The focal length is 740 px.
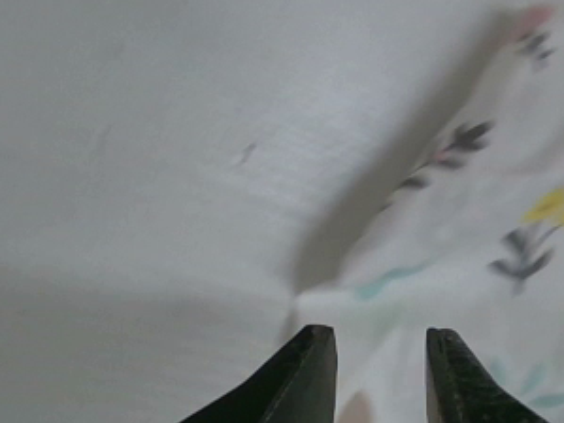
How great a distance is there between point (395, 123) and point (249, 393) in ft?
0.377

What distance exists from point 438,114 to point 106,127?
3.45 inches

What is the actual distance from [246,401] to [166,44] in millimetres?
110

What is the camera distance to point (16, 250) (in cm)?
18.2

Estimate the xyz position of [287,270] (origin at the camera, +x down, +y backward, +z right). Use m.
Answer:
(0.016, -0.197, 0.002)

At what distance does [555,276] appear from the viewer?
0.705ft

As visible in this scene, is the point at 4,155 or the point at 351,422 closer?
the point at 4,155

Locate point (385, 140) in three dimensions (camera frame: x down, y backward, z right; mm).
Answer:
(-19, -202, 29)

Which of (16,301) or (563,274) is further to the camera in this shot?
(563,274)

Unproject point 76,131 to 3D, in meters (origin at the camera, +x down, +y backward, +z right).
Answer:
(-0.018, -0.184, -0.047)

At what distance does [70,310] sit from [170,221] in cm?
3.1

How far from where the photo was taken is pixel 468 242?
207 mm

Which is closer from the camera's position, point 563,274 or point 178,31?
point 178,31

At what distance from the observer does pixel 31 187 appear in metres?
0.182

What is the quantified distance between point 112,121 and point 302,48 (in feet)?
0.167

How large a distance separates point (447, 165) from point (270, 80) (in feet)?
0.174

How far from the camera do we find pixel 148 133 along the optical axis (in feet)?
0.615

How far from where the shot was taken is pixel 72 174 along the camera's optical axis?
0.184 metres

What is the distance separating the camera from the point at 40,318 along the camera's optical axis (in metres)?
0.184

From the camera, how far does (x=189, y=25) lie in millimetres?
188

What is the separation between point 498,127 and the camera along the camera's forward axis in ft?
0.673
